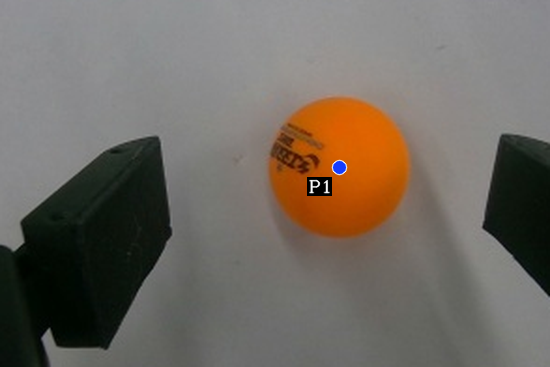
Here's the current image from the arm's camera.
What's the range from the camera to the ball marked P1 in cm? 10.1
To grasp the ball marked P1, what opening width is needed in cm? 3.7
